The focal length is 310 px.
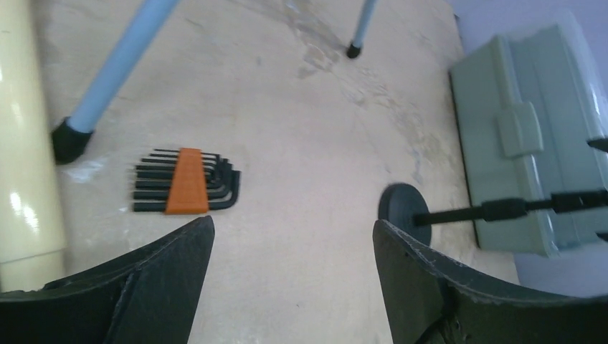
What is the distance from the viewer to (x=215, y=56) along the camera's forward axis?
29.2 centimetres

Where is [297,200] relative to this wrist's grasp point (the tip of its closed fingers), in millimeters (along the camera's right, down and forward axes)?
(-3, 3, 170)

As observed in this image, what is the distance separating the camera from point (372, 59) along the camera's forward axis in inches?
18.84

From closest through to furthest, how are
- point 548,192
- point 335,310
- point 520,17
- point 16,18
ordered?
point 16,18
point 335,310
point 548,192
point 520,17

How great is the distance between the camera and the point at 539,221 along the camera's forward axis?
1.600ft

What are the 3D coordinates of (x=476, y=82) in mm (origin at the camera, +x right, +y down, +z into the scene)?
(334, -180, 609)

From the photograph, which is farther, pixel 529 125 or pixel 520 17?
pixel 520 17

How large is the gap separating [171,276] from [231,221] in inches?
6.48

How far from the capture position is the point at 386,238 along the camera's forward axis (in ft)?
0.407

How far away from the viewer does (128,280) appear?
79mm

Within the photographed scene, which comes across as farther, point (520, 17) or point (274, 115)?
point (520, 17)

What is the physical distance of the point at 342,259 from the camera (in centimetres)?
34.3

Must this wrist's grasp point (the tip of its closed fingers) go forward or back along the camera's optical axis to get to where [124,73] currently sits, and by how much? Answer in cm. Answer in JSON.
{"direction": "forward", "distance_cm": 2.6}

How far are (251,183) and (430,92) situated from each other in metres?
0.449

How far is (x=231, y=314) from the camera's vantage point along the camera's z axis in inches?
9.77

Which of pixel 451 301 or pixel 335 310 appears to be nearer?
pixel 451 301

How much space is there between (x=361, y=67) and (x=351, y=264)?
0.917 feet

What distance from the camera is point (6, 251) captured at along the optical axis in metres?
0.154

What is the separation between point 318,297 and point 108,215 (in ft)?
0.662

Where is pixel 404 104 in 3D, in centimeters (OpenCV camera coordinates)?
(15.9, -11.4, 51.0)

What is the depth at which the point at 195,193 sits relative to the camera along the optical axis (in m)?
0.236

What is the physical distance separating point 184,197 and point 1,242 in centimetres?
10.0

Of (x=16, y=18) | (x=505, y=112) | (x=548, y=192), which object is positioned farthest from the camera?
(x=505, y=112)

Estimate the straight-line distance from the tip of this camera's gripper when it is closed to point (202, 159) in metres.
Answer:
0.125

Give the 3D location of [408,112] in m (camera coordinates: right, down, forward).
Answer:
(0.167, -0.102, 0.514)

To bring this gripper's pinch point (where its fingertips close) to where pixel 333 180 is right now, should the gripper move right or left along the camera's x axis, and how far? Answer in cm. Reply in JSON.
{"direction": "right", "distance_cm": 3.7}
